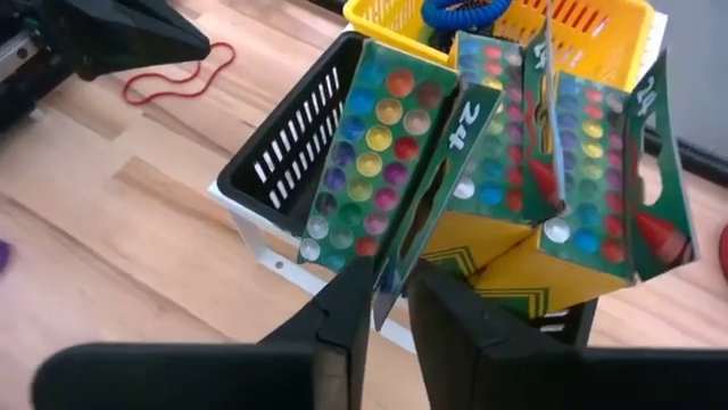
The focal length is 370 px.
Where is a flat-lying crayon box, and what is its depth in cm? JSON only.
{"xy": [615, 238], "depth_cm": 10.1}
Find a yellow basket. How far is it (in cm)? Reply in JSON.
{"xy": [600, 26], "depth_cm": 23.4}
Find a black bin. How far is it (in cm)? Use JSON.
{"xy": [269, 177], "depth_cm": 17.7}
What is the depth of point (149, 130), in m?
0.385
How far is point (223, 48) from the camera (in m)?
0.440
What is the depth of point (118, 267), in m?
0.324
